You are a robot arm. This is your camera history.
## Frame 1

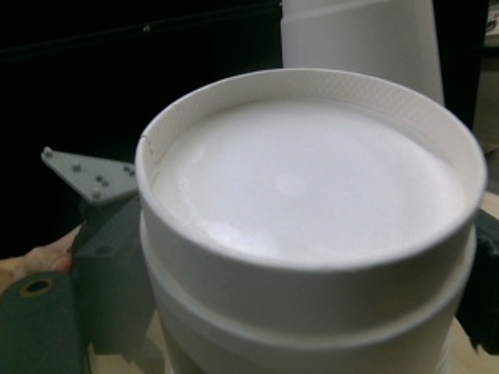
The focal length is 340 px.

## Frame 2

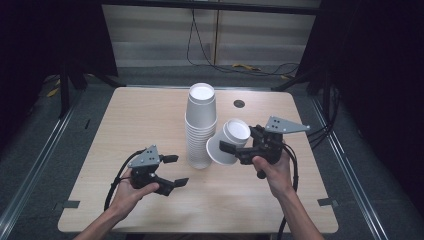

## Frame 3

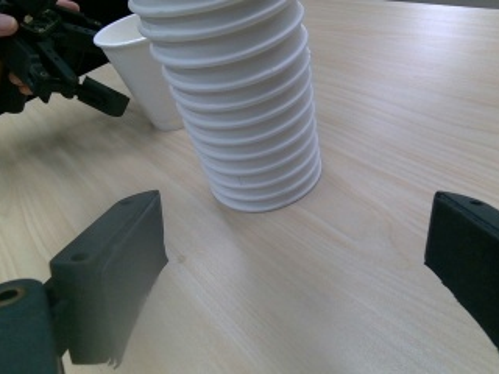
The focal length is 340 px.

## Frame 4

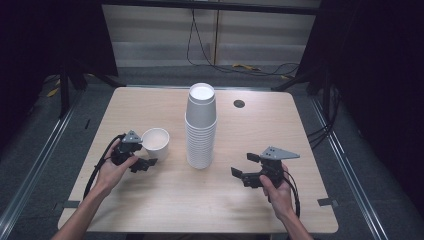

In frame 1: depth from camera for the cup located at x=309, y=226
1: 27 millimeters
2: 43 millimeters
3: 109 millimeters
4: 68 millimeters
4
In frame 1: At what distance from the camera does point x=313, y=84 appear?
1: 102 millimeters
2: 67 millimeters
1
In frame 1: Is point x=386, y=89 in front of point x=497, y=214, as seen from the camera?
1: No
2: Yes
2
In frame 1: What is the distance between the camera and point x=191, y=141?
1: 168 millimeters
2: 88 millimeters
2
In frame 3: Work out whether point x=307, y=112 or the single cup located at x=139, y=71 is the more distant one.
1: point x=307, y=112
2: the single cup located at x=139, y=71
2
